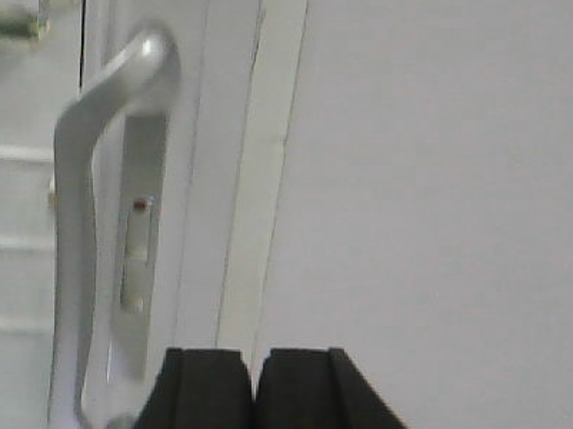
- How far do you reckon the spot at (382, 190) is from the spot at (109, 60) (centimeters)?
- 20.8 centimetres or so.
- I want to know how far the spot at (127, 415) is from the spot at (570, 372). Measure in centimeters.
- About 36.2 centimetres.
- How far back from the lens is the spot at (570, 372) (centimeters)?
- Its depth is about 60.5 centimetres.
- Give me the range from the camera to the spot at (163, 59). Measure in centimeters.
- It's 44.6 centimetres away.
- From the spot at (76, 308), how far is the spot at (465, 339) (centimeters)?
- Approximately 30.8 centimetres.
